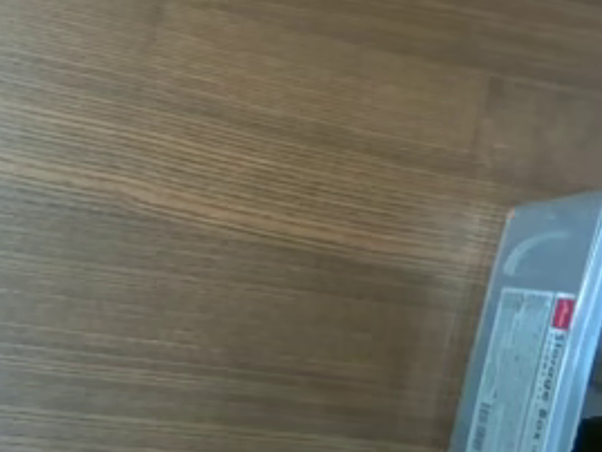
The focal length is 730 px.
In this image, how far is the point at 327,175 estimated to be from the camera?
348 mm

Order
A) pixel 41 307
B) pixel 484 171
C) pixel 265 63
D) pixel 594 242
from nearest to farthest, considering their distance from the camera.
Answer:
pixel 594 242 < pixel 41 307 < pixel 265 63 < pixel 484 171

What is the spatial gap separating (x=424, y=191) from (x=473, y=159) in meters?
0.03

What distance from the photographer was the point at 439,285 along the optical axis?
362 mm

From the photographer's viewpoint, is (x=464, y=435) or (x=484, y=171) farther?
(x=484, y=171)

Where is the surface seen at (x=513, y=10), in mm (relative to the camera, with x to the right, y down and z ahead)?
(105, -108, 371)

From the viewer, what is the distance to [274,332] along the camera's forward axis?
343 millimetres

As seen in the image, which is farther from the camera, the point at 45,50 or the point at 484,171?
the point at 484,171

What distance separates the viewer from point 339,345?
1.148ft

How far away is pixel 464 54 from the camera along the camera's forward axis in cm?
36.5

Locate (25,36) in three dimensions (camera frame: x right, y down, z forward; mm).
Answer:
(-125, -86, 315)

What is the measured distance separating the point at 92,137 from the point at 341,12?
0.436 feet

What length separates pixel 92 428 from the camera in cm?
32.3

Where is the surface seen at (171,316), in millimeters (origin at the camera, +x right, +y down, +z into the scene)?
(-60, 41, 331)

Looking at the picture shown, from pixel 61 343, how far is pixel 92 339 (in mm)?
14

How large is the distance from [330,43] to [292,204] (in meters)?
0.08

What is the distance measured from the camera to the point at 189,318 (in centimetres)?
33.3

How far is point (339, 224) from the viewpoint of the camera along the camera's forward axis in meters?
0.35

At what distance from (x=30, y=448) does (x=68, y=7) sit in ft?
0.66

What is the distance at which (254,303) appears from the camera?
1.116ft

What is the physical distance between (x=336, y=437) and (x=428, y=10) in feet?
0.69

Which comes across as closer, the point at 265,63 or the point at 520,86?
the point at 265,63

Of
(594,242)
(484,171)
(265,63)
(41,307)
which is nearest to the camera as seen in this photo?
(594,242)
